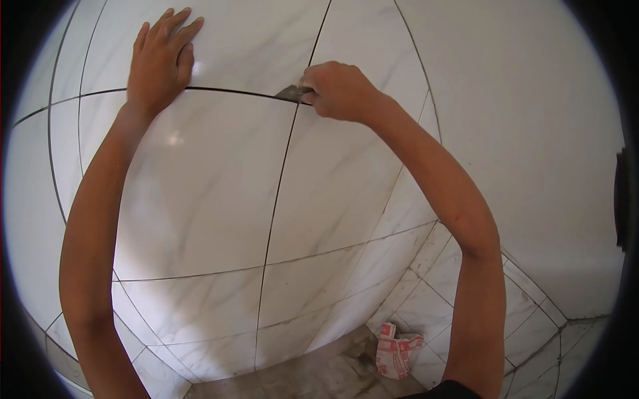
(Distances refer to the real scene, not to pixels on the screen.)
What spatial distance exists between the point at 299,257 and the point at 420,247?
1018mm

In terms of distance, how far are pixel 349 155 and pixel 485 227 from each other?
0.327m

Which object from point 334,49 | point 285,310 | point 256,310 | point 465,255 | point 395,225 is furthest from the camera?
point 395,225

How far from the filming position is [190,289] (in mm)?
405

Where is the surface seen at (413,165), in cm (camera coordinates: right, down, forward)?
(12.2, -4.4, 24.1)

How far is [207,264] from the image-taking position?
40.3cm

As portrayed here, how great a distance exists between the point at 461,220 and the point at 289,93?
30.8 centimetres

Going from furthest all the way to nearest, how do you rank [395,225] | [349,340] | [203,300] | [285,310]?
[349,340], [395,225], [285,310], [203,300]

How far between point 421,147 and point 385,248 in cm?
73.5

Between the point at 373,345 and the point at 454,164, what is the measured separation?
6.011 feet

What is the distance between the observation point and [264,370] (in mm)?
1011

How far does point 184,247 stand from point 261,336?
0.630 meters

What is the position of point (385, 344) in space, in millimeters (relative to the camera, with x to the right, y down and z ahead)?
(523, 1109, 1230)

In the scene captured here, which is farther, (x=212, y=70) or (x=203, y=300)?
(x=203, y=300)

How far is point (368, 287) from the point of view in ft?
3.424

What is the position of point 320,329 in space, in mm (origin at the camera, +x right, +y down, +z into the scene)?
(16, 763, 1043)

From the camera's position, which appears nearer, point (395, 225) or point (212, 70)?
point (212, 70)

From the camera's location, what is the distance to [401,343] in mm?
1109

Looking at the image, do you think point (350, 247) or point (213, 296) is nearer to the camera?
point (213, 296)

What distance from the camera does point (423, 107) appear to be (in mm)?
514

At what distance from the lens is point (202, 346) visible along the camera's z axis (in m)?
0.574

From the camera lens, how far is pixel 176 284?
37.2 centimetres

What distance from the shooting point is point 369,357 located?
1307mm
